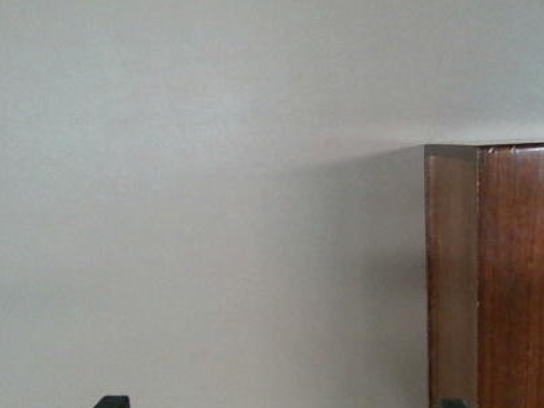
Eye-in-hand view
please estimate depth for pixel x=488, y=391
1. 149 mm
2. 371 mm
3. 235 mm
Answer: 2. 371 mm
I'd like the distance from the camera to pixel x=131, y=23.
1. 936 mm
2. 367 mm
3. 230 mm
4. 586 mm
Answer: 4. 586 mm
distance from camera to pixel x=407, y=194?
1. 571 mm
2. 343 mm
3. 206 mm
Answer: 1. 571 mm
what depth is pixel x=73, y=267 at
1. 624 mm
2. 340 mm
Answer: 1. 624 mm
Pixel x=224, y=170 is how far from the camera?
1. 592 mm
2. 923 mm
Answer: 1. 592 mm
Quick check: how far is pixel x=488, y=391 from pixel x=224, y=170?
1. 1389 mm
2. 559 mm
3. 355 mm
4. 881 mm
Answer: 3. 355 mm
